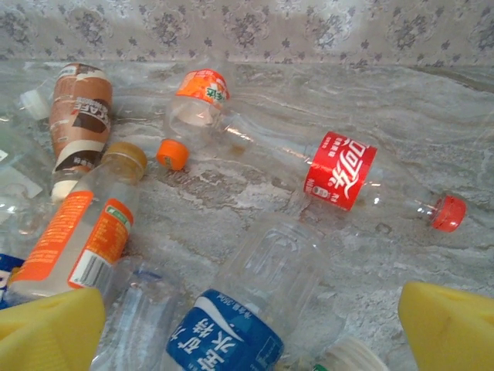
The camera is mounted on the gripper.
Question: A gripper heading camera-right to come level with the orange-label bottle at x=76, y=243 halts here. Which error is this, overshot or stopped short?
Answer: overshot

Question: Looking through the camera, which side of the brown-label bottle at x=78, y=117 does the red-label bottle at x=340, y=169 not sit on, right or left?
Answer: left

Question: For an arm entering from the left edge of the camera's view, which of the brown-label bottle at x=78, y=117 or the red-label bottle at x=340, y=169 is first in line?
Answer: the brown-label bottle

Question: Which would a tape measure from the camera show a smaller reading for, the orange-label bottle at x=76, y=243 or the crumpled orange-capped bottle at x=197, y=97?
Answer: the orange-label bottle

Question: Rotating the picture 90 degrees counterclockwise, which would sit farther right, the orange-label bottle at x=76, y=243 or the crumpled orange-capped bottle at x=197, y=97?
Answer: the orange-label bottle

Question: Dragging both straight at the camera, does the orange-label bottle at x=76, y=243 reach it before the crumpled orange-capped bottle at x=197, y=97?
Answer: yes

